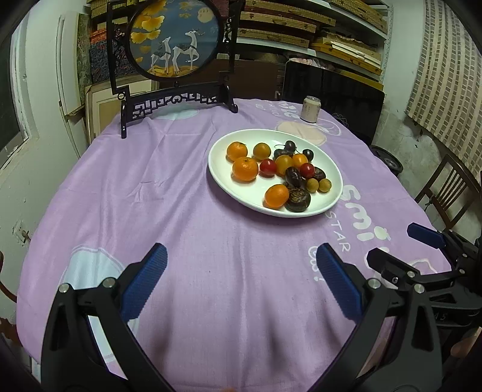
- Moving the purple cloth at (241, 311) toward the orange at (245, 168): up or down, as seen in the picture?
- Up.
- what's the camera-frame offset from the orange at (245, 168) to the white plate at (250, 194) (left/right, up/down, forward/back)?
- Right: 0.8 centimeters, down: 4.3 centimeters, back: 0.3 centimeters.
- Camera-relative depth: does the purple cloth at (241, 311) move closer or farther to get to the orange at (245, 168)?
- Farther.
- So the gripper opens to 3 centimeters. Is the orange at (245, 168) narrow enough for it?
- Nope.
